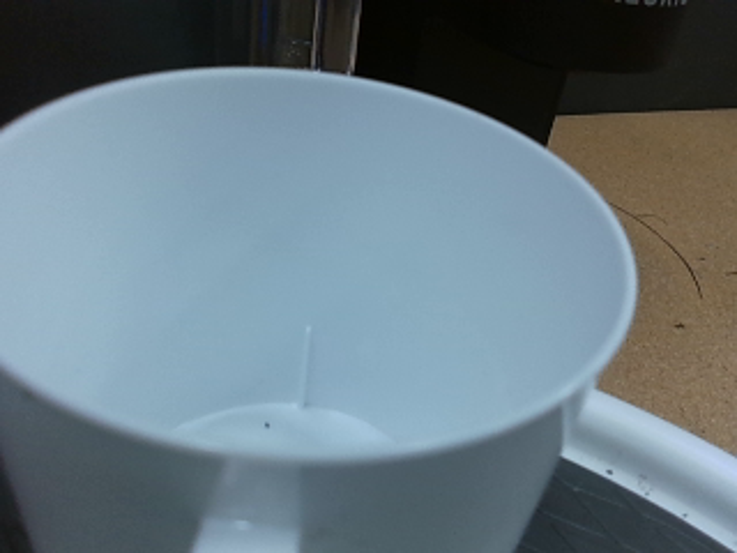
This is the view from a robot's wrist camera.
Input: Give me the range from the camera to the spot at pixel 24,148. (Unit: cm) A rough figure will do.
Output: 8 cm.
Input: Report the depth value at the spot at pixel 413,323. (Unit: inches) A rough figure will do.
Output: 5 in.
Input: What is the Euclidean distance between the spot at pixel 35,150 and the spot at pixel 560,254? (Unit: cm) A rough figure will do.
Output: 7 cm.
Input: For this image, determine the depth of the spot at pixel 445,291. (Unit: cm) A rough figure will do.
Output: 11 cm.
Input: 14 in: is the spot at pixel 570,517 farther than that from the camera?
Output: No.
